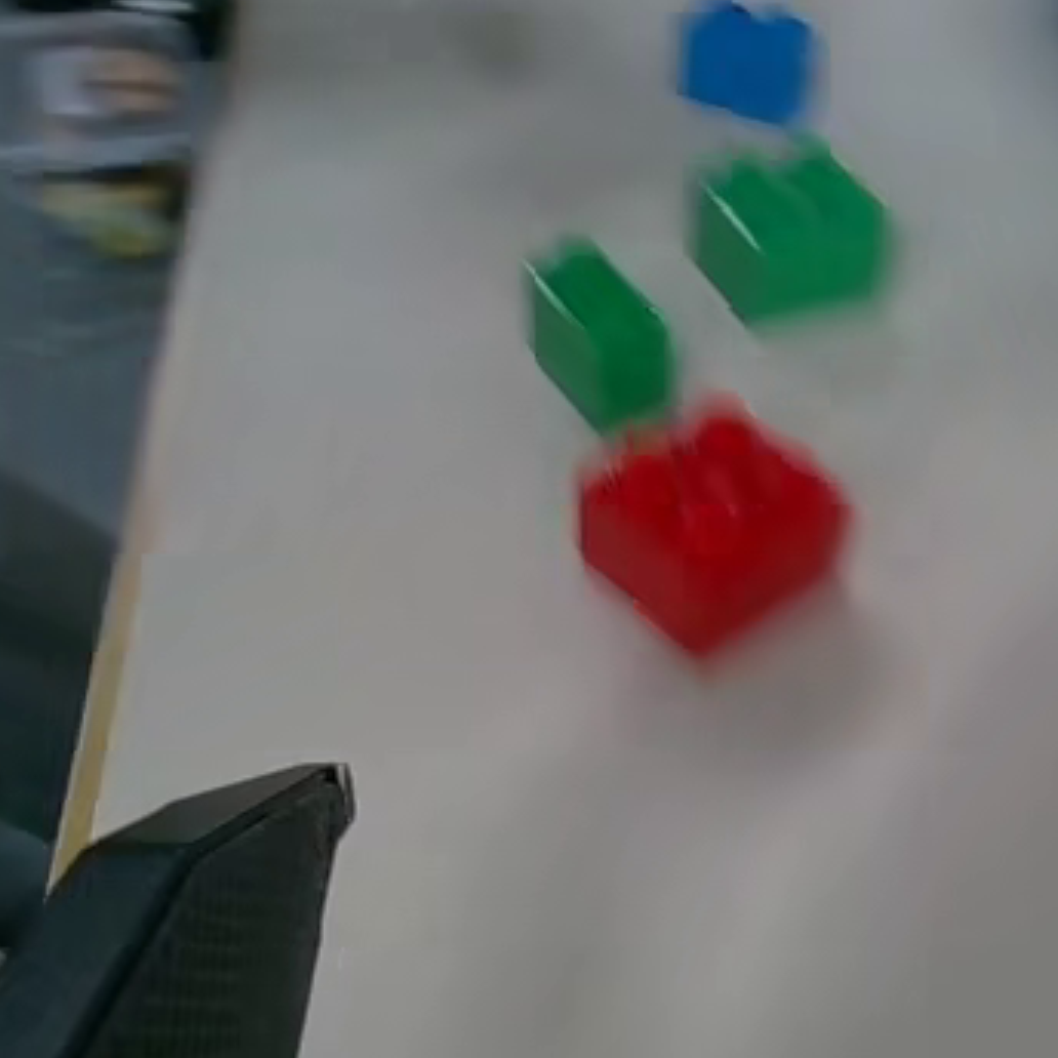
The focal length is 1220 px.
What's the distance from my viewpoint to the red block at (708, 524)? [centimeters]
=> Maybe 18.6 centimeters.
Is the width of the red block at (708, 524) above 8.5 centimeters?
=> No.
